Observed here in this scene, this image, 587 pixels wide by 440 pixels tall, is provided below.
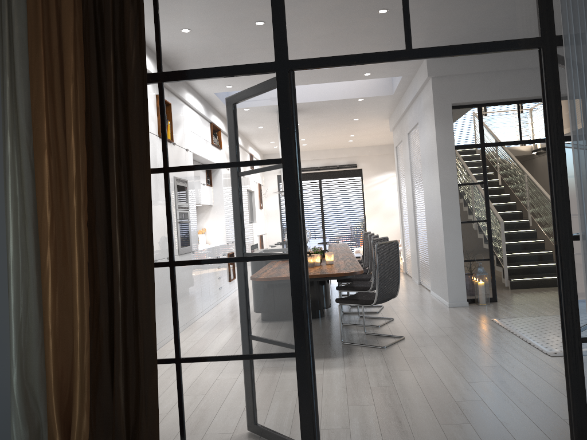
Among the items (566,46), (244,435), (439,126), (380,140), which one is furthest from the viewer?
(380,140)

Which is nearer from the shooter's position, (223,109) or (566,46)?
(566,46)

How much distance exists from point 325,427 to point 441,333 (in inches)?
102

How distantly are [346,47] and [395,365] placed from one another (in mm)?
2779

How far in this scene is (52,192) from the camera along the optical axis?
2.51m

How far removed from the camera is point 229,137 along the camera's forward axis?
9.04 feet

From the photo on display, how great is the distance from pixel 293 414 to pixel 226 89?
70.2 inches

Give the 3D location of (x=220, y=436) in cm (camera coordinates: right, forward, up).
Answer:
(-39, 272, -123)

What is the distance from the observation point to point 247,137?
108 inches

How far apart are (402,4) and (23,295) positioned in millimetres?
2450

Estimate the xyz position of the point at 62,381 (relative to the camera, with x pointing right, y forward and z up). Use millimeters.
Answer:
(-1117, 2453, -843)

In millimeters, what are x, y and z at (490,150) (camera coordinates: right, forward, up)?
(4338, 11163, 1225)

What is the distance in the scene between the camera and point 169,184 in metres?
2.77

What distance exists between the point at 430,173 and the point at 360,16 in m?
4.90

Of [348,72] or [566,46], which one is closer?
[566,46]

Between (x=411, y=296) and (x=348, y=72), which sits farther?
(x=411, y=296)

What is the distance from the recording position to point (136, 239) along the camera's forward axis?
239cm

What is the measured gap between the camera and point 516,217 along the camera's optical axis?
375 inches

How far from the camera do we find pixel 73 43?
8.26 ft

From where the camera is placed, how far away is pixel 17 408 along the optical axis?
244 centimetres

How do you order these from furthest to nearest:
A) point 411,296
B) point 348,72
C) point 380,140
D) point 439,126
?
point 380,140 > point 411,296 > point 348,72 > point 439,126

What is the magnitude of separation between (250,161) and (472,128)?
5.05m

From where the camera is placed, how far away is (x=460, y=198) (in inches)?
273
